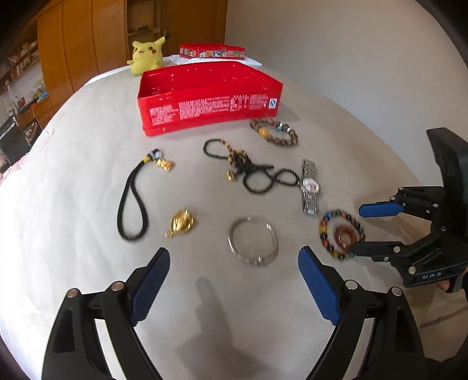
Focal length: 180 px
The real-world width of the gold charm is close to 2.1 centimetres.
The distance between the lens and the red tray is 25.0 centimetres.
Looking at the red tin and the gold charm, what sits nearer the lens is the gold charm.
